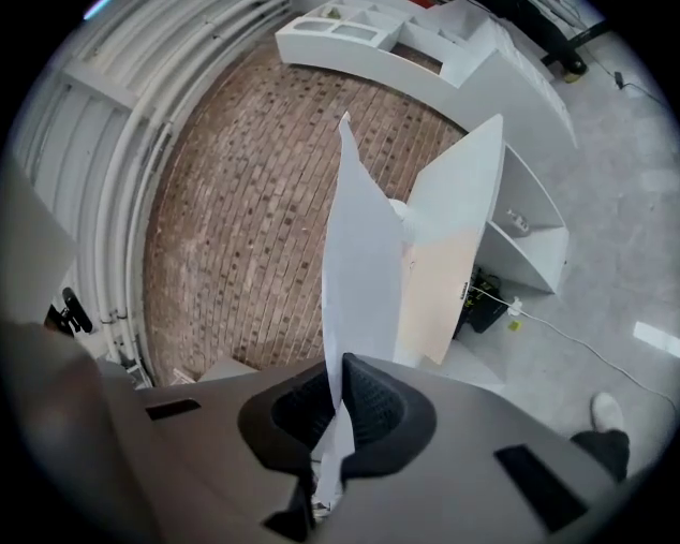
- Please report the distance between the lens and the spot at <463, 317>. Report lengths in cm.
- Depth: 95.8 cm.
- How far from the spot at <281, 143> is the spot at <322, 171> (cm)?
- Roughly 34.7 cm in a straight line.
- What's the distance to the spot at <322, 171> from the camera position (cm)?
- Maybe 88.5 cm.
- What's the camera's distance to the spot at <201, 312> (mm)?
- 991 mm.
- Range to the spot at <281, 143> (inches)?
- 33.4 in from the camera.
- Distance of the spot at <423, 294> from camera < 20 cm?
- no
